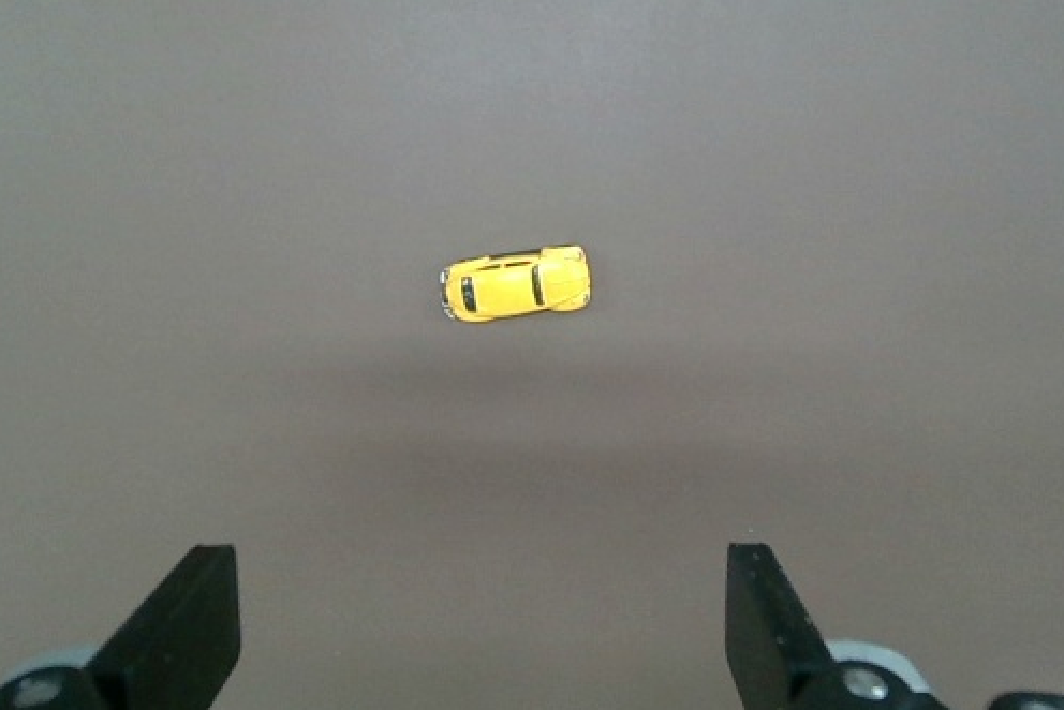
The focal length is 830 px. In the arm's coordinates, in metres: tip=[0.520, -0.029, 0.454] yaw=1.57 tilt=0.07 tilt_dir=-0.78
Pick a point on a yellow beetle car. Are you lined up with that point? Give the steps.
Yellow beetle car: pixel (503, 286)
Spot straight below the gripper: (552, 247)
Gap right in the picture ≈ -0.034 m
Gap up in the picture ≈ -0.023 m
Picture right, in the arm's axes = (cos(yaw), sin(yaw)) = (cos(1.57), sin(1.57)) = (0.001, 1.000)
Picture up, in the arm's axes = (-sin(yaw), cos(yaw)) = (-1.000, 0.001)
Move = gap right × picture right + gap up × picture up = -0.034 × (0.001, 1.000) + (-0.023) × (-1.000, 0.001) = (0.023, -0.034) m
New position = tip + move = (0.520, -0.029) + (0.023, -0.034) = (0.543, -0.063) m
Length of the move = √(0.023² + (-0.034)²) = 0.041 m
Lined up (within 0.02 m)? 0.041 ≥ 0.02, so no
